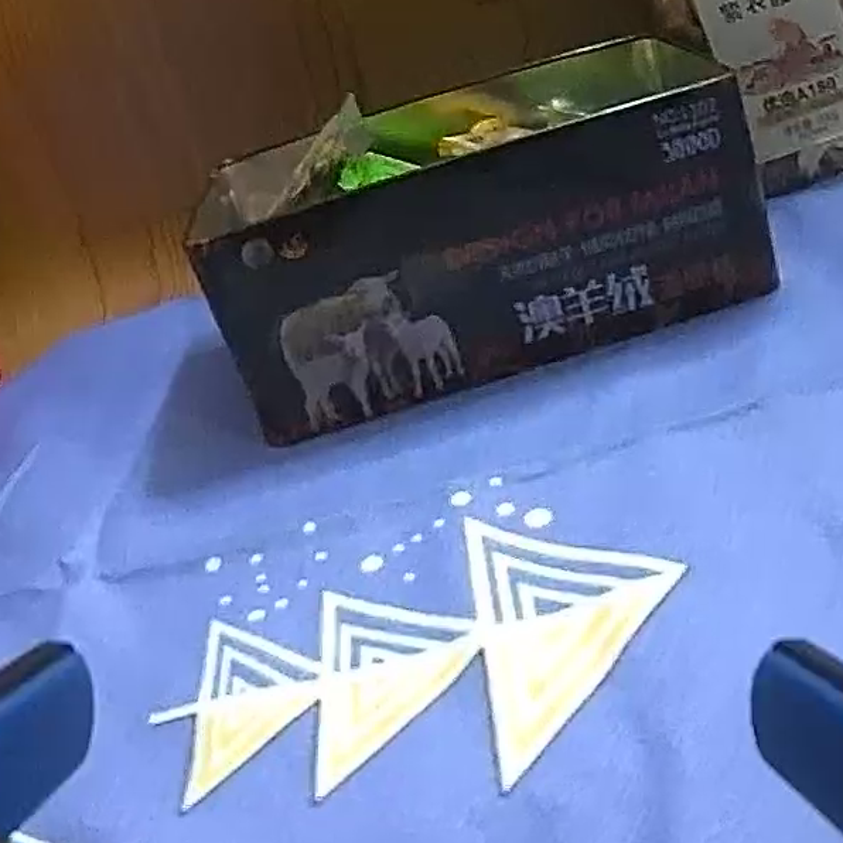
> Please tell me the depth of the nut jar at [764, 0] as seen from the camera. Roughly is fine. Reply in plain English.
42 cm from the camera.
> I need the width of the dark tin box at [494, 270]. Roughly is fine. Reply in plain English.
Probably around 20 cm.
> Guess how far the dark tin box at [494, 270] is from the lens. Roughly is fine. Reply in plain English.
It's 37 cm away.
